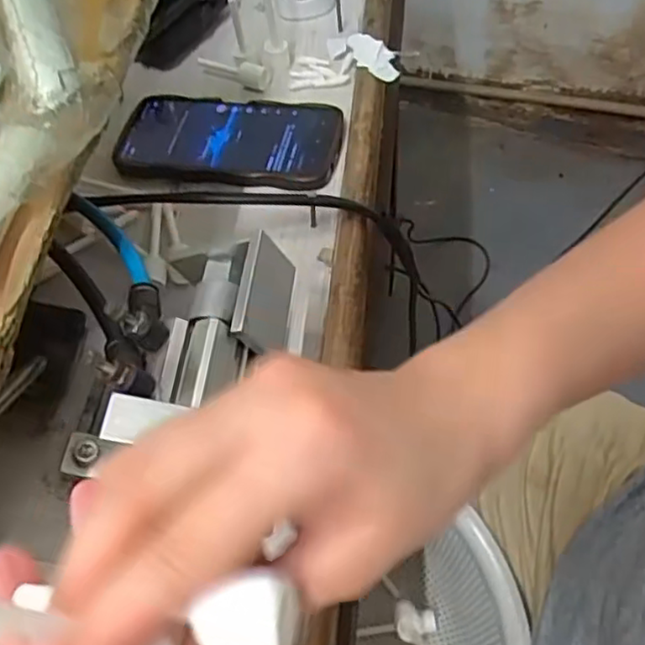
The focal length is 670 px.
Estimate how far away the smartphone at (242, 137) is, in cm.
50.8
